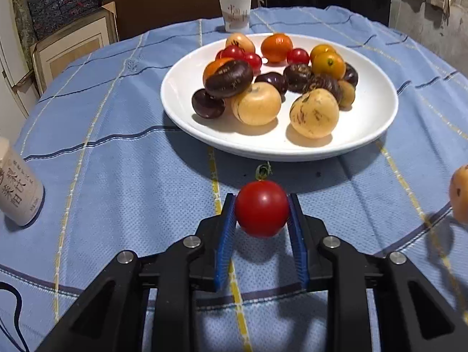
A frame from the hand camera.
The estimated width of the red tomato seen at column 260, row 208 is 2.8 centimetres.
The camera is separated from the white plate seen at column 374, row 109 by 21.0 centimetres.
